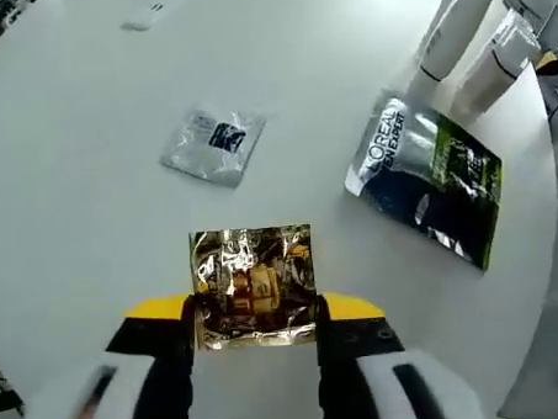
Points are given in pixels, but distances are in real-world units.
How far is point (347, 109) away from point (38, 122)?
1.080 feet

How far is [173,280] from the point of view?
0.530 ft

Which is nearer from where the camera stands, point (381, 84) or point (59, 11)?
point (381, 84)

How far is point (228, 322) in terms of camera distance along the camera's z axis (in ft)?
0.38

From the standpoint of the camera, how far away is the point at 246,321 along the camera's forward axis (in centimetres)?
11.4

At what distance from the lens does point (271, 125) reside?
19.1 centimetres

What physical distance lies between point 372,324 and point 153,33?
32.3 cm

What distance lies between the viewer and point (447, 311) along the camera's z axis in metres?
0.16

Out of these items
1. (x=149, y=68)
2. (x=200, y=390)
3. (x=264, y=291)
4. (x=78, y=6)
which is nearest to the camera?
(x=264, y=291)

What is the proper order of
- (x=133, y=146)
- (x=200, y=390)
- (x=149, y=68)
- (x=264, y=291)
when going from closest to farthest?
(x=264, y=291) < (x=200, y=390) < (x=133, y=146) < (x=149, y=68)

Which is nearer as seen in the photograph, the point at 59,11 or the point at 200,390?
the point at 200,390

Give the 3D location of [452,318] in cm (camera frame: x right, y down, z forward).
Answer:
(14.0, 9.1, 16.1)

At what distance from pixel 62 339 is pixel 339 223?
245 mm

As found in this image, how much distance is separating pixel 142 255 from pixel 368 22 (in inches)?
12.91

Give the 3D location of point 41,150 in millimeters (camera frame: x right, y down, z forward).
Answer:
(-244, -52, 179)

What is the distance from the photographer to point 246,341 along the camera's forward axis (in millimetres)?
114

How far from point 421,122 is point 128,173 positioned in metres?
0.25

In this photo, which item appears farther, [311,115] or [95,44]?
[95,44]

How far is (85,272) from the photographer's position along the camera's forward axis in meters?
0.16

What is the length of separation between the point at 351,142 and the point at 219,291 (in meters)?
0.14

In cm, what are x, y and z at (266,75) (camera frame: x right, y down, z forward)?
(-0.9, -11.5, 20.3)

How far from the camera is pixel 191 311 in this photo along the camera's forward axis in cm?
10.0

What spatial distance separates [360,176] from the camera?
0.592 feet
